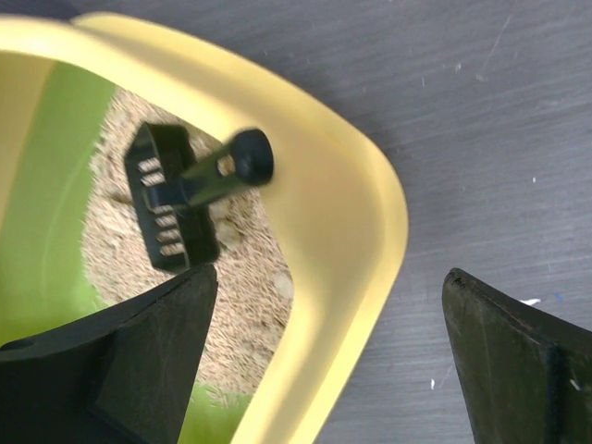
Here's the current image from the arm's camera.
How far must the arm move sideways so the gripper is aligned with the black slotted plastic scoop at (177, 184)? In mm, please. 75 millimetres to the left or so.
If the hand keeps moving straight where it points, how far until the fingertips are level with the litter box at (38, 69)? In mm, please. Approximately 155 millimetres.
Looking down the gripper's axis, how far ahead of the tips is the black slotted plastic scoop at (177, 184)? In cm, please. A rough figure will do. Approximately 6 centimetres.
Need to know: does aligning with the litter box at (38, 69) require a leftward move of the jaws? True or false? true
